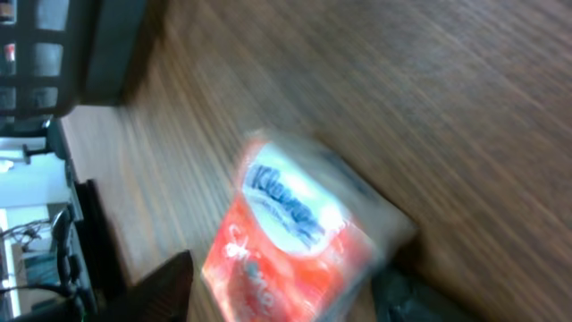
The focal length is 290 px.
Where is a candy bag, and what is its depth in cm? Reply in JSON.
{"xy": [313, 229], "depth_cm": 8.3}
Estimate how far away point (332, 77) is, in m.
0.105
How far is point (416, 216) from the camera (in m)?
0.089
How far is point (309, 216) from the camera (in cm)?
8.4
